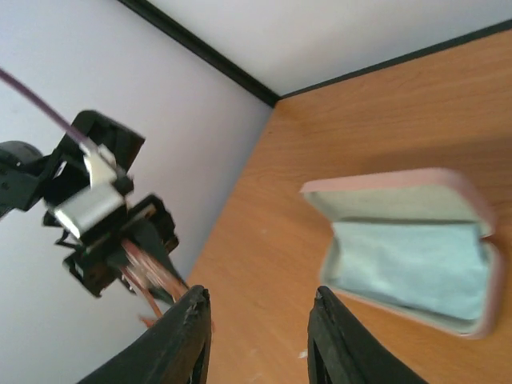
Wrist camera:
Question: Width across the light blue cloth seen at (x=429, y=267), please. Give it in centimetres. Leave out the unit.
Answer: 6.8

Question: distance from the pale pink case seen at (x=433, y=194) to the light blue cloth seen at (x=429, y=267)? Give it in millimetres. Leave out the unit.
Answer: 76

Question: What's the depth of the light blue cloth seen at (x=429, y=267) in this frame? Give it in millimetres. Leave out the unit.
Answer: 252

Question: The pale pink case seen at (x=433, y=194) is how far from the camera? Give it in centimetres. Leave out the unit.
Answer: 21.1

